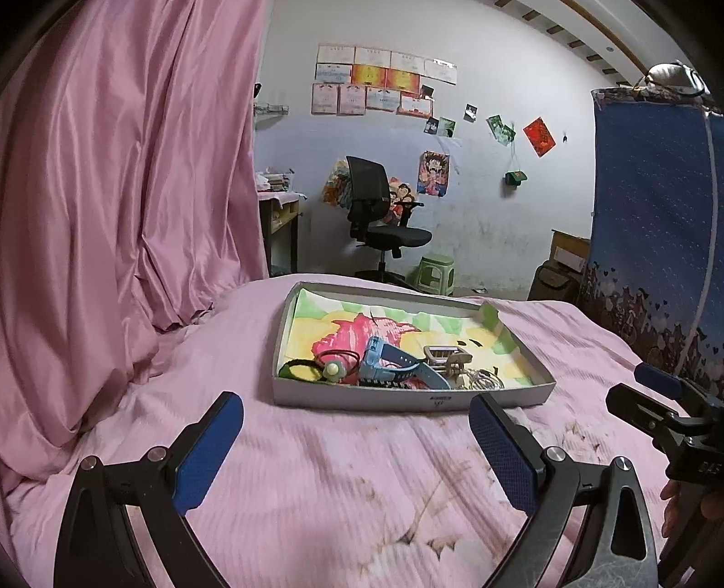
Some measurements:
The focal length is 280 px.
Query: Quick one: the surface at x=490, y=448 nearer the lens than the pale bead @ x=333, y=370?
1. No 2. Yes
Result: 2
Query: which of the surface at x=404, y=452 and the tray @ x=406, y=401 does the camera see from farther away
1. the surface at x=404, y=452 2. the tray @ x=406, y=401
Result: 2
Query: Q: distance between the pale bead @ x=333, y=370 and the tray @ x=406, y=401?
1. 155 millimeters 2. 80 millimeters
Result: 2
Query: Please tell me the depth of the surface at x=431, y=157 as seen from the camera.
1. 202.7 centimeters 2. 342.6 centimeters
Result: 1
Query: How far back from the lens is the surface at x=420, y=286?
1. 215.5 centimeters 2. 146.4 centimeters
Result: 1
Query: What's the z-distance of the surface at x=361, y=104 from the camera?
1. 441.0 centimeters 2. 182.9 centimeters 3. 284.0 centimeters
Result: 2
